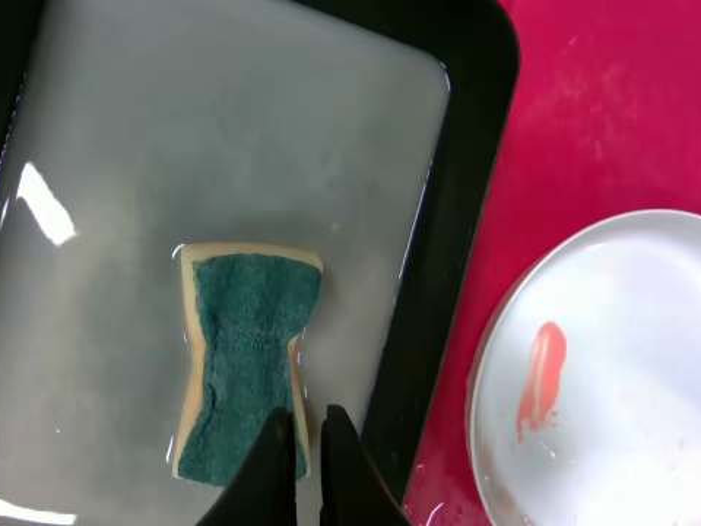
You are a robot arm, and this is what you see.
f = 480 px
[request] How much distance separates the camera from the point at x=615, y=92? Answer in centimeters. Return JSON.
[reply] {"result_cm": 24.1}
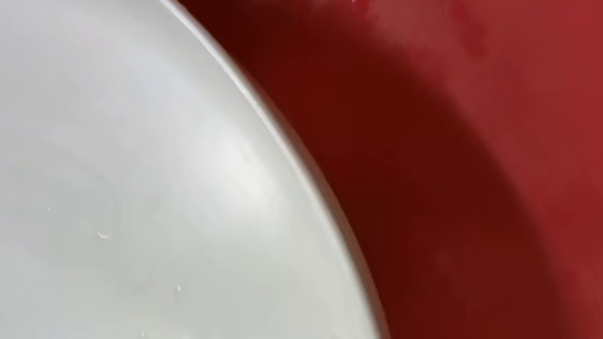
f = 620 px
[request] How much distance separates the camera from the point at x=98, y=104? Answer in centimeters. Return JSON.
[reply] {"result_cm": 12.9}
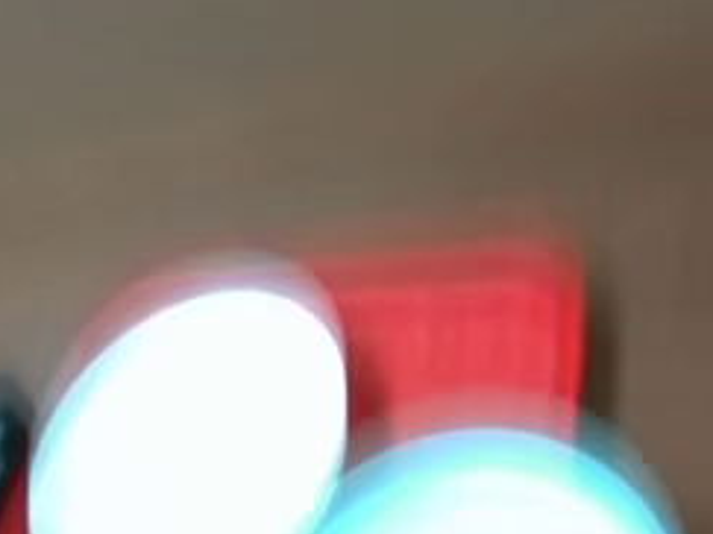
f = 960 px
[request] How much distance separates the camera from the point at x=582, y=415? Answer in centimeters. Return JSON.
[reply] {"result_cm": 42.8}
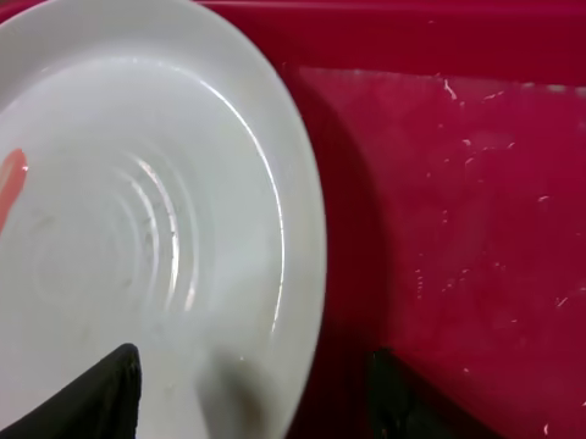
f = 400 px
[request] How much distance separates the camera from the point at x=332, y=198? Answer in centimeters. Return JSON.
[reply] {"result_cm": 11.6}
